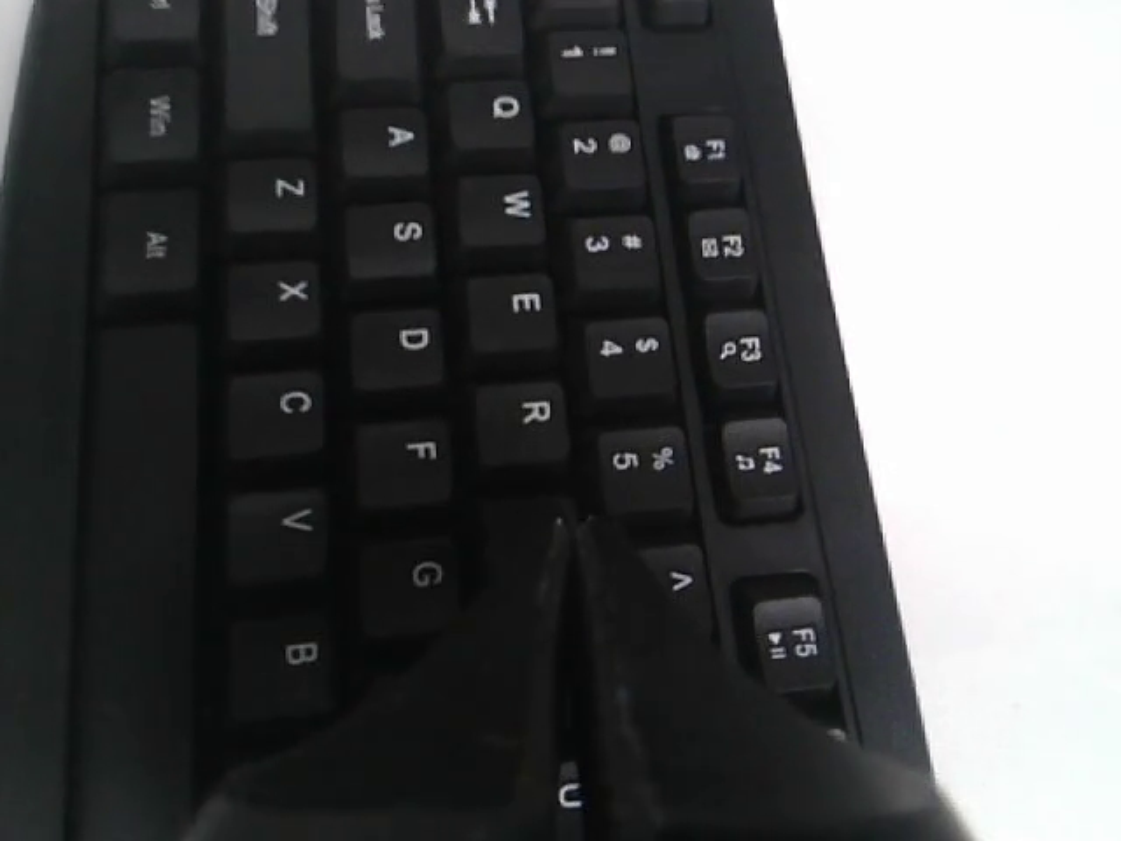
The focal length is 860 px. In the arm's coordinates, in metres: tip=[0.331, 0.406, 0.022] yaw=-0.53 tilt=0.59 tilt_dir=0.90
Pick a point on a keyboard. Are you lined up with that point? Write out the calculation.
Keyboard: at (379, 284)
Spot straight below the gripper: (560, 624)
Gap right in the picture: about -0.031 m
Gap up in the picture: about 0.053 m
Picture right, in the arm's axes = (cos(yaw), sin(yaw)) = (cos(-0.53), sin(-0.53)) = (0.863, -0.506)
Picture up, in the arm's axes = (-sin(yaw), cos(yaw)) = (0.506, 0.863)
Move = gap right * picture right + gap up * picture up = -0.031 * (0.863, -0.506) + 0.053 * (0.506, 0.863) = (0.000, 0.061) m
New position = tip + move = (0.331, 0.406) + (0.000, 0.061) = (0.331, 0.467) m
Distance to move = sqrt(0.000^2 + 0.061^2) = 0.061 m
Lined up (within 0.02 m)? 0.061 >= 0.02, so no
